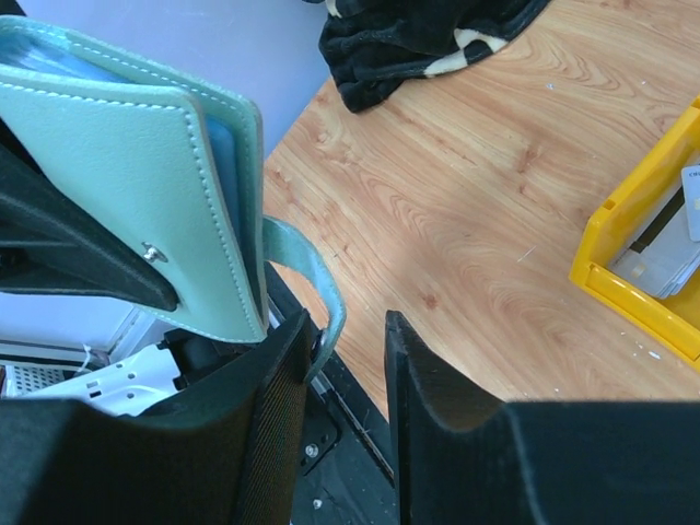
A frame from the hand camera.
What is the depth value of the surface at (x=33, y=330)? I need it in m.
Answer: 0.682 meters
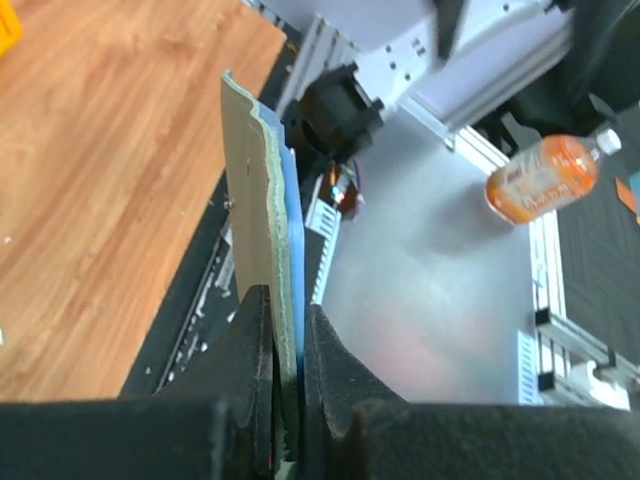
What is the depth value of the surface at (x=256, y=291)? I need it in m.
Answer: 0.137 meters
